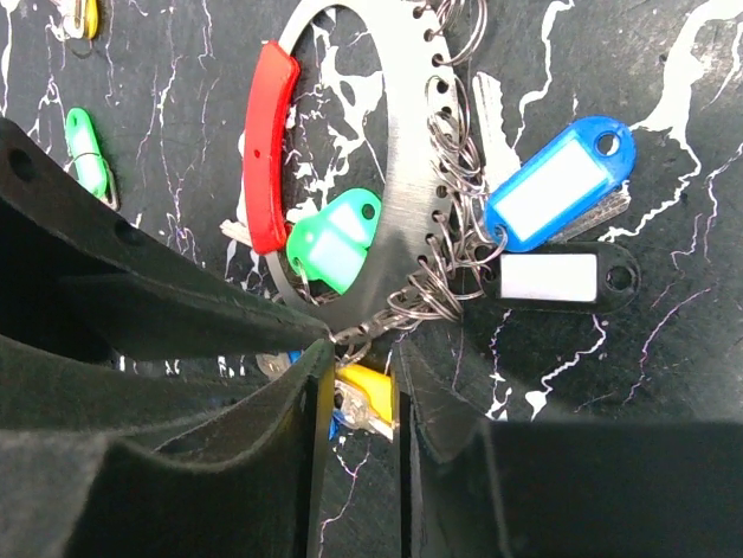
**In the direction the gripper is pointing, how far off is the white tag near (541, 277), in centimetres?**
Something like 2.3 centimetres.

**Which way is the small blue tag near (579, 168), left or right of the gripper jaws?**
Should be right.

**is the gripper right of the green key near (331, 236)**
Yes

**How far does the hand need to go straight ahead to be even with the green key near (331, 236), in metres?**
0.057 metres ahead.

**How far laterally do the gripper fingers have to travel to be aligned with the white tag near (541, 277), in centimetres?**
5.6 centimetres right or so.

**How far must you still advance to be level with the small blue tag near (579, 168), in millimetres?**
37 millimetres or so.

